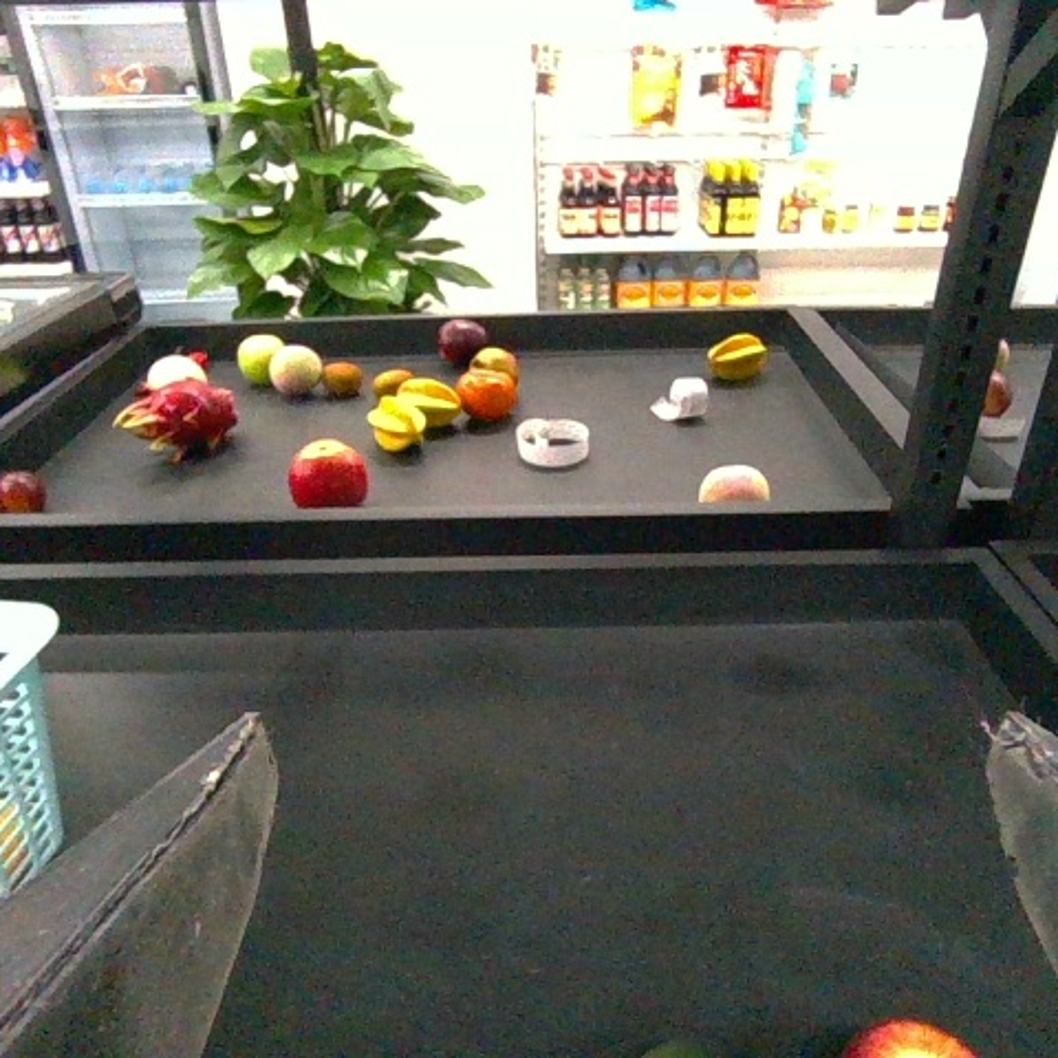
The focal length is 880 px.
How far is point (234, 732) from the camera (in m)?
0.10
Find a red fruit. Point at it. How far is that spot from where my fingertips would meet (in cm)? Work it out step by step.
Where the fingertips would meet: at (609, 737), depth: about 10.0 cm
Red fruit: at (190, 413), depth: about 119.7 cm
Ahead = object depth - fingertip depth = 119.7 - 10.0 = 109.7 cm
Right of the fingertips: about -48.7 cm
Down from the fingertips: about -19.6 cm
Distance = sqrt(ahead^2 + right^2 + down^2) = sqrt(109.7^2 + (-48.7)^2 + (-19.6)^2) = 121.6 cm
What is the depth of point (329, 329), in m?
1.60
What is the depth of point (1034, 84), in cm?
65.1
